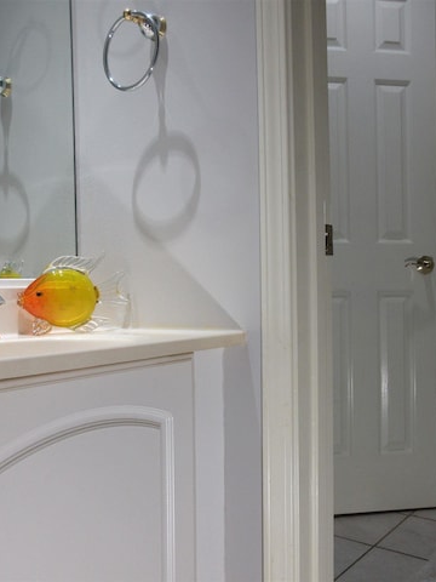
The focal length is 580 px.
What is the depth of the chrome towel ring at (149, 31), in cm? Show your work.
Edges: (143, 11), (119, 91)
Real size ≈ 17.0 cm
Apparent size = sqrt((143 - 119)^2 + (91 - 11)^2) = 84 px
Depth = focal length * real size / apparent size = 580 * 17.0 / 84 = 117.4 cm
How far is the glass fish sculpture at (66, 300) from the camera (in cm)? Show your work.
Edges: (16, 299), (129, 299)
Real size ≈ 23.3 cm
Apparent size = 129 - 16 = 113 px
Depth = focal length * real size / apparent size = 580 * 23.3 / 113 = 119.6 cm
